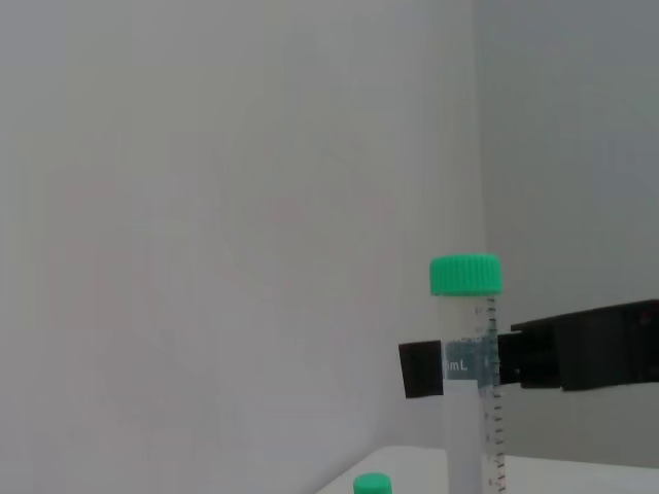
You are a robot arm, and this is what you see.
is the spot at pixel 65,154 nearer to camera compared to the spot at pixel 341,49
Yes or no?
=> Yes.
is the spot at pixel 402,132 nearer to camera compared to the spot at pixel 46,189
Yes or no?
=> No.
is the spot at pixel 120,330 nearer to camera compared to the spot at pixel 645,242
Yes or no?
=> Yes.
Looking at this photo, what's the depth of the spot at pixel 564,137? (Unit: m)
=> 1.013 m or so.
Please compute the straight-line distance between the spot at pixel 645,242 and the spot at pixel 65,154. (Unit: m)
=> Straight line: 0.840 m.
